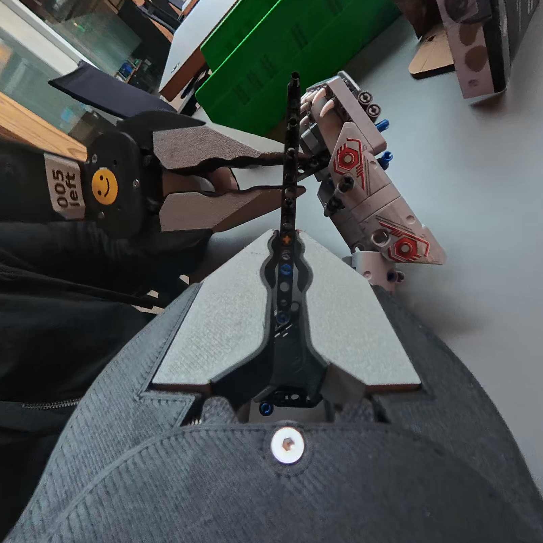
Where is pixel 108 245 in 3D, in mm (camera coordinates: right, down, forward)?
(-221, -38, 387)

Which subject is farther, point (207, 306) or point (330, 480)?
point (207, 306)

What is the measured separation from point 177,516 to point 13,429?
1.033ft

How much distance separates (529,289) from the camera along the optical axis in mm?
131

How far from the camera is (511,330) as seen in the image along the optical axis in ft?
0.425

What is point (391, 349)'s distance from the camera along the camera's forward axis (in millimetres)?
72

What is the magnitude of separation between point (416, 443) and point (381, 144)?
0.403 ft

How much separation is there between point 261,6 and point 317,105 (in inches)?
17.19

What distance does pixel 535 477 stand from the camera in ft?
0.356

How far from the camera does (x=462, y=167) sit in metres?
0.177

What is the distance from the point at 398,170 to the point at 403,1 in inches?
7.03

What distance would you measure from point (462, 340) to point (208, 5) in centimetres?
132.1

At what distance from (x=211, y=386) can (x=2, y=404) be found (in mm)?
317

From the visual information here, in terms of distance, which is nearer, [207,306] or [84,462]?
[84,462]

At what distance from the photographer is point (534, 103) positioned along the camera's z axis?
0.162 metres

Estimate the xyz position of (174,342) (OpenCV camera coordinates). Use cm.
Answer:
(-2.6, 1.9, 7.7)

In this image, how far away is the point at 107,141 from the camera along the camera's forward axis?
18.9 cm

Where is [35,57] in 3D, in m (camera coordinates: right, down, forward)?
(-2.867, -2.633, 3.370)

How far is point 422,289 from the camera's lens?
16.5 centimetres

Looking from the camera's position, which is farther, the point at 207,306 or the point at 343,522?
the point at 207,306

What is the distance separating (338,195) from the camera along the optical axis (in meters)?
0.138
